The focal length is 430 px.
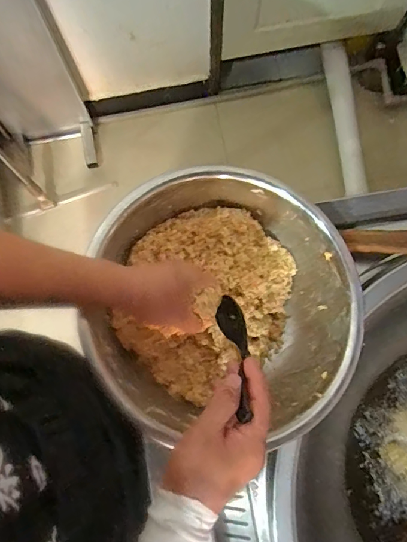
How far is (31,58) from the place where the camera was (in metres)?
1.273

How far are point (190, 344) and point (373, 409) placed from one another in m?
0.406

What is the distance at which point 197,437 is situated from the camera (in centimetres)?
36.2

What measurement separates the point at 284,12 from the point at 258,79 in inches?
11.82

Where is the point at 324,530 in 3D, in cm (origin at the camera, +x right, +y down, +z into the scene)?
(20.7, 44.2, 72.5)

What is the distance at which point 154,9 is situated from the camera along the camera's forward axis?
111.5cm

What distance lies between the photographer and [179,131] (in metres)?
1.505

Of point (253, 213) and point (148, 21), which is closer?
point (253, 213)

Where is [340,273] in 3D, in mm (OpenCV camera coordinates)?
(191, 4, 592)

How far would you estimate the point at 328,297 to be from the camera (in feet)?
2.038

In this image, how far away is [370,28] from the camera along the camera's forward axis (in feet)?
4.356

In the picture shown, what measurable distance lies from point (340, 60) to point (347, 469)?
4.219ft

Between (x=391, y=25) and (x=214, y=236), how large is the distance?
45.15 inches

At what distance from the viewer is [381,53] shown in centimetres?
140.9

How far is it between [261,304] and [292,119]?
3.623 ft

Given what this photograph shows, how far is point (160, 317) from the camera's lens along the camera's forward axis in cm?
47.2

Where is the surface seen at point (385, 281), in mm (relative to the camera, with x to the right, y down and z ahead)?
(277, 16, 647)

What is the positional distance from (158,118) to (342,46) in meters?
0.659

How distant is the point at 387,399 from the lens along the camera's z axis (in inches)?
30.67

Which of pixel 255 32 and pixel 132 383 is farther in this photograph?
pixel 255 32

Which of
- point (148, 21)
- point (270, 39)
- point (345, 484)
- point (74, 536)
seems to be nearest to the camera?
point (74, 536)

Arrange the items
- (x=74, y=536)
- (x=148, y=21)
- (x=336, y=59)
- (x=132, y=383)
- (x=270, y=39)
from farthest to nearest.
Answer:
(x=336, y=59) > (x=270, y=39) > (x=148, y=21) > (x=132, y=383) > (x=74, y=536)
